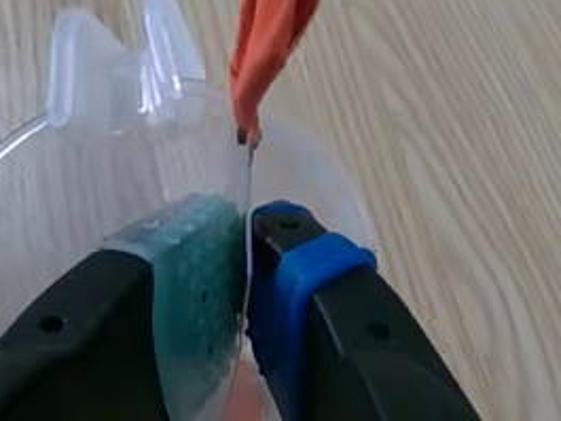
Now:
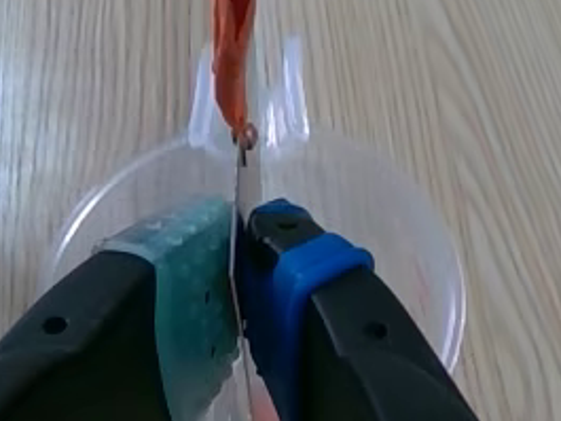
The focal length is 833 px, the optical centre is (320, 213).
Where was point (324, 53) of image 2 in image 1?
out of view
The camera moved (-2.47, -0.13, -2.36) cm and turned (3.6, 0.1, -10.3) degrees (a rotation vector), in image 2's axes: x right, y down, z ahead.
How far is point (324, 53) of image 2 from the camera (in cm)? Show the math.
Match in image 1: out of view, so can't triangulate
Depth ≈ 33.9 cm
